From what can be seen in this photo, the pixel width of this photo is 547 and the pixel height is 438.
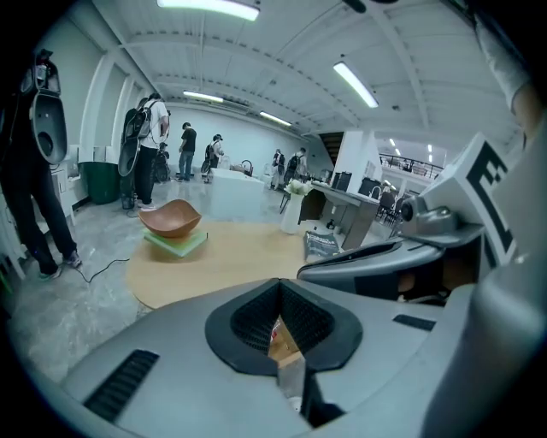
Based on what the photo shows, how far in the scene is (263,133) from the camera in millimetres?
4404

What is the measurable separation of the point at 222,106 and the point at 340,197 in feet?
15.304

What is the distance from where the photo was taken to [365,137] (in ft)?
8.761

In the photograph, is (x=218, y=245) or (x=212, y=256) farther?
(x=218, y=245)

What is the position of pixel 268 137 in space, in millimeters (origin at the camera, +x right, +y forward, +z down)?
(-292, 4517, -3064)

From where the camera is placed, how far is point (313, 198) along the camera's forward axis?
5.656ft

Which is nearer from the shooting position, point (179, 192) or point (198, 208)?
point (198, 208)

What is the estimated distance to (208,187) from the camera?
3185 millimetres

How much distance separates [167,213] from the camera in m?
0.433

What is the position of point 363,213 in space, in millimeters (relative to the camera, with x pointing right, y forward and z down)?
(842, 1107, -31)

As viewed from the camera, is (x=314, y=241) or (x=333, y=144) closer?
(x=314, y=241)

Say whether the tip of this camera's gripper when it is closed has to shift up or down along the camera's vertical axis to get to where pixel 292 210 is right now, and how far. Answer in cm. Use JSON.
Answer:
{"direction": "up", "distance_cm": 8.6}

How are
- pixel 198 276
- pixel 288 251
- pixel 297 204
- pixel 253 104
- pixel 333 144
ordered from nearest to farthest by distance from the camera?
pixel 198 276 → pixel 288 251 → pixel 297 204 → pixel 253 104 → pixel 333 144

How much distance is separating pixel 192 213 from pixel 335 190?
49.79 inches

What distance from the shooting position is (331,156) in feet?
14.765

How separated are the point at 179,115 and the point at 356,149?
18.521ft

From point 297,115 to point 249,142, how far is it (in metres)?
1.939

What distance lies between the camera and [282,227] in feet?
2.527

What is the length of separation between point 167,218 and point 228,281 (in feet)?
1.148

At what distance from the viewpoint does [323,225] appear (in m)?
1.794

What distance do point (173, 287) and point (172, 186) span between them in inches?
135.51

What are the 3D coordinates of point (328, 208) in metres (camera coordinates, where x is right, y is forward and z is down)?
(0.753, 1.781, -0.120)

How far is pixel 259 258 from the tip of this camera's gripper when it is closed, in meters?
0.406

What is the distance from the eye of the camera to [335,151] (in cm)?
429.9

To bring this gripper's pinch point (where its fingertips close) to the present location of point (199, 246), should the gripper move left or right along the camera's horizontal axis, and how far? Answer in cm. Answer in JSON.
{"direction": "left", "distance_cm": 31.0}

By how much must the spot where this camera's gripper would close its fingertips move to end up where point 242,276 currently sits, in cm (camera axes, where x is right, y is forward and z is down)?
(-11.8, 27.8, 14.2)

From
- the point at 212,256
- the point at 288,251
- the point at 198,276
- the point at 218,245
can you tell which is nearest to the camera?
the point at 198,276
